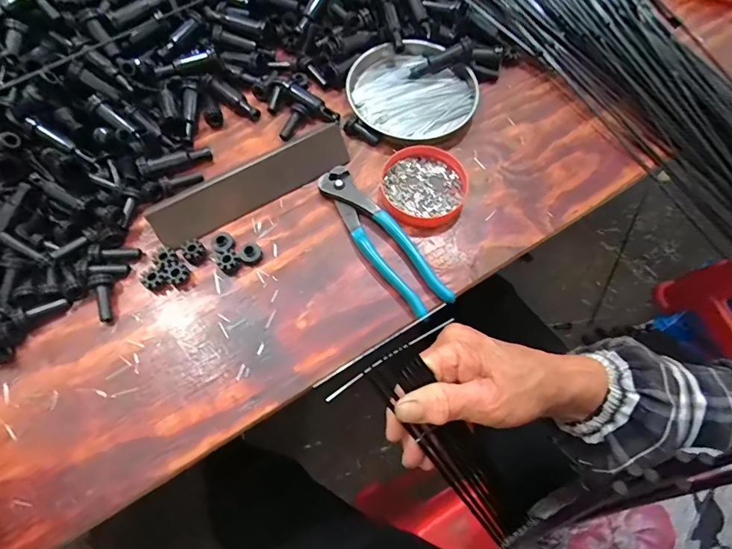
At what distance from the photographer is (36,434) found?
12.20 inches

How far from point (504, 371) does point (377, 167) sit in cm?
23.5

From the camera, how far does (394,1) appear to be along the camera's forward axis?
482 mm

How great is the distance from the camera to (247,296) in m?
0.360

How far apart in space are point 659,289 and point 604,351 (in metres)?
1.055

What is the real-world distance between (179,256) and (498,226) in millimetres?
290

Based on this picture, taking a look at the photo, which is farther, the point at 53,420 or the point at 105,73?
the point at 105,73

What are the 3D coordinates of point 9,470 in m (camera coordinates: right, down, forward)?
(-0.255, 0.140, 0.300)

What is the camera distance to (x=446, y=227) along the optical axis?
0.391 meters

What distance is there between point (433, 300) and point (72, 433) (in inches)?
11.61

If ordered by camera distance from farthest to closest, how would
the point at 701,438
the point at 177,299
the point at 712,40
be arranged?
the point at 712,40
the point at 177,299
the point at 701,438

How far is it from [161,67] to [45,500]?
0.410 m

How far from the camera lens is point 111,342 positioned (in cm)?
34.1

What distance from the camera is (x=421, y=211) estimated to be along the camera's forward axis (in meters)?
0.392

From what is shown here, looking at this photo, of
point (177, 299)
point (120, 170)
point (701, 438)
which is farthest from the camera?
point (120, 170)

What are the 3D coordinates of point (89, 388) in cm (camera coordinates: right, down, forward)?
(-21.5, 8.9, 32.5)

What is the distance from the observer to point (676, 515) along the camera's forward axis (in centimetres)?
21.3

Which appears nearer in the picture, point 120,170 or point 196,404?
point 196,404

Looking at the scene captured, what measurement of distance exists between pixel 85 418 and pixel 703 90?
2.098ft

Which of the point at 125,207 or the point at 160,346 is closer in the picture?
the point at 160,346

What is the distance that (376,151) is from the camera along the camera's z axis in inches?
16.79

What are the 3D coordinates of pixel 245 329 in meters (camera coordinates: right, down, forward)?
(-0.101, 0.046, 0.349)

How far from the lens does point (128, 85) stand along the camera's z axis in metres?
0.429
